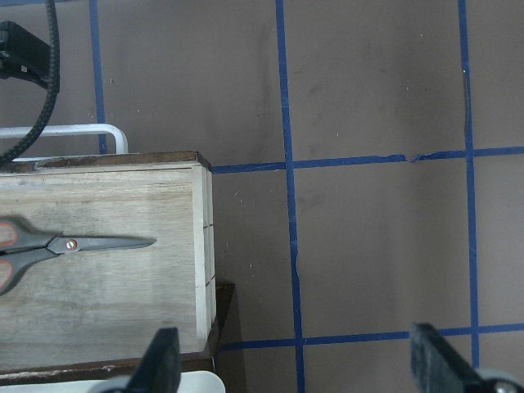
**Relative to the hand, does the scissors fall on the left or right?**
Left.

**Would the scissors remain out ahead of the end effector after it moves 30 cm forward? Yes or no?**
No.

